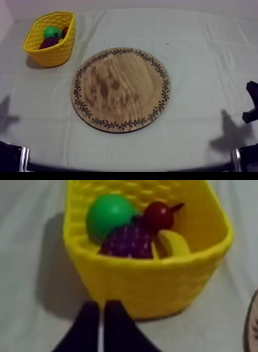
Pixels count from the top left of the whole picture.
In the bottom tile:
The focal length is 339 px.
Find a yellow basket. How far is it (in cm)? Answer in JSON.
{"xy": [149, 286], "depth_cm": 34.9}
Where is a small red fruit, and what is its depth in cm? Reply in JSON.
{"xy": [158, 213], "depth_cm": 49.5}
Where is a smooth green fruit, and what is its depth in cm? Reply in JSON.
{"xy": [110, 214], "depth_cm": 47.5}
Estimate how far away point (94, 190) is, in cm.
51.3
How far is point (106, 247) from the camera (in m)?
0.422
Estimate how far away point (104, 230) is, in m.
0.477
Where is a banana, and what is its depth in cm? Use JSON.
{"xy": [175, 245], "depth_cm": 44.1}
